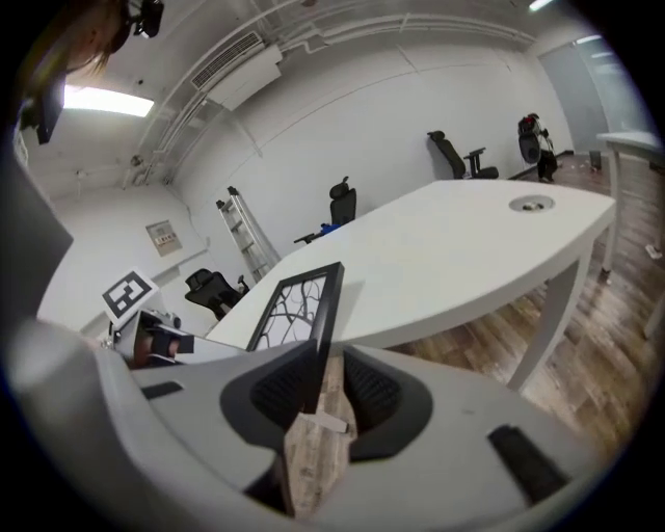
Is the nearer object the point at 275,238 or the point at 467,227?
the point at 467,227

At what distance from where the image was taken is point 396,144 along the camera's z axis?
1.682 meters

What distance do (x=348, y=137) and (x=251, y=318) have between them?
7.499 feet

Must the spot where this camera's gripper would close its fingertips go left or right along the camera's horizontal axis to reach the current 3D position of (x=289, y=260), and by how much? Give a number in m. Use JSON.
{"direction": "left", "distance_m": 0.169}

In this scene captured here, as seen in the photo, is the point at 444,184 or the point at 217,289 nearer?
the point at 444,184

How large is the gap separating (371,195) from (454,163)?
1179 mm

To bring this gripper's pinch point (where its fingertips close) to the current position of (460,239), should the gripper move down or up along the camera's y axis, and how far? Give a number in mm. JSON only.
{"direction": "up", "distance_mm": 83}

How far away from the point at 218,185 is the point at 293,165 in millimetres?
1283

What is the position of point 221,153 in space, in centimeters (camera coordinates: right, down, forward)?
(-167.5, -170.8, 182.9)

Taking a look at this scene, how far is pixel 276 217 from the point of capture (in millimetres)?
2191

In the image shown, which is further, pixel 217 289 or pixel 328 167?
pixel 328 167

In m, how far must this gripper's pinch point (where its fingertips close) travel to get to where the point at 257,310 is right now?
0.287

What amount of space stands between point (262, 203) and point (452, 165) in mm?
2641

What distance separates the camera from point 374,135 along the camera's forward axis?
1.665 meters

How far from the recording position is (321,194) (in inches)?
79.89

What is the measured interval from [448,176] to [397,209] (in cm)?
223.1

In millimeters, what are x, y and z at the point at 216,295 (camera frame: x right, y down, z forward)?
(-1300, 367, 1545)

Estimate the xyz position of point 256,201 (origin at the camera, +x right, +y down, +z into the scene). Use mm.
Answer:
(-1102, -931, 2111)

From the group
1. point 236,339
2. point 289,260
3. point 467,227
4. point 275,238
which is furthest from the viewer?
point 275,238

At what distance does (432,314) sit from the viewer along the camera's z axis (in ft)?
0.353

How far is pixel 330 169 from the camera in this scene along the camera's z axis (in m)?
1.892

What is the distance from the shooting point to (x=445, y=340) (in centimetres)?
69.7

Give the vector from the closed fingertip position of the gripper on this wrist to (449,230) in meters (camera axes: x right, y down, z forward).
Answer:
(0.180, -0.102, 0.086)

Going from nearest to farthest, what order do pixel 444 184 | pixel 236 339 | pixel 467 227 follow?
1. pixel 467 227
2. pixel 236 339
3. pixel 444 184

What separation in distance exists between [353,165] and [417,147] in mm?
923

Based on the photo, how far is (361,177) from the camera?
1.900 metres

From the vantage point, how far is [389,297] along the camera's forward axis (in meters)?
0.155
